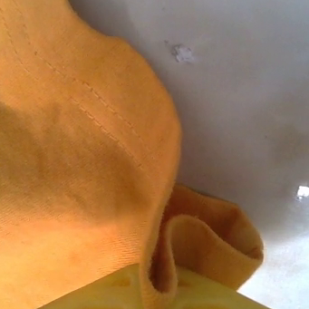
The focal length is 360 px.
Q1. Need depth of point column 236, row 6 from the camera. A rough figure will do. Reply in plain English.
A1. That's 75 millimeters.

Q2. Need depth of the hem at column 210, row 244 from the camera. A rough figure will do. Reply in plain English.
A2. That's 88 millimeters.

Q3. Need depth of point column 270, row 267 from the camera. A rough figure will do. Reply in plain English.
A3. That's 102 millimeters.

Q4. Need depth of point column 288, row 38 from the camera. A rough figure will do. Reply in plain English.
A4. That's 75 millimeters.

